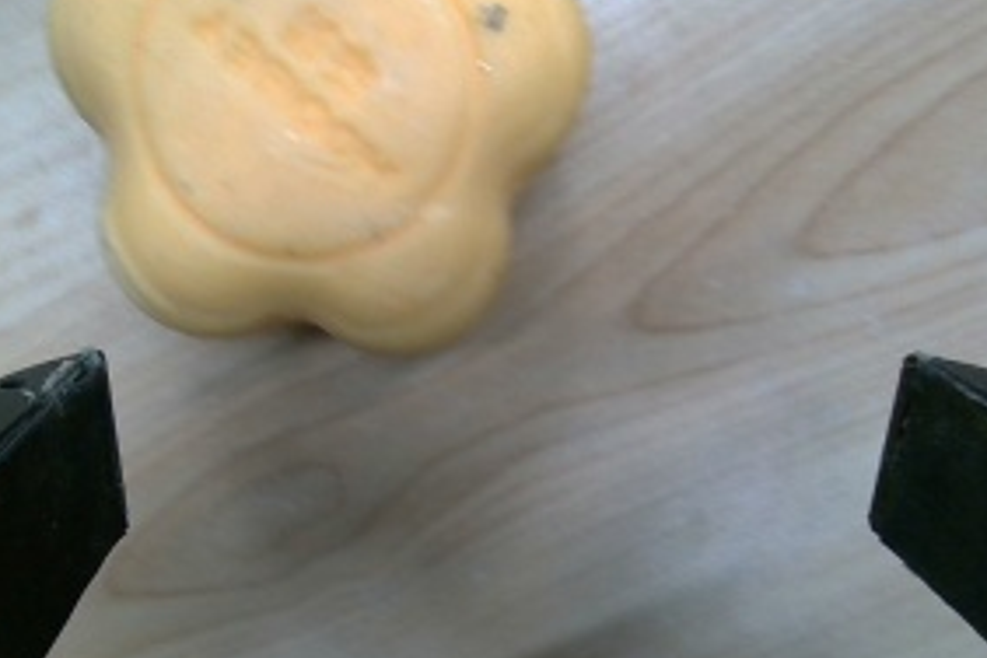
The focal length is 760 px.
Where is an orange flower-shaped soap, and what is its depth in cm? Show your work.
Pixel: (327, 92)
Endpoints: (110, 150), (551, 150)
Size in pixels = 551 − 110 = 441 px
Actual size ≈ 5.2 cm
Distance = focal length × actual size ÷ size in pixels = 760 × 5.2 ÷ 441 = 9.0 cm
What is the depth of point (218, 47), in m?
0.084
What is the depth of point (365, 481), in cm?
12.5
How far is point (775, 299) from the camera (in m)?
0.119
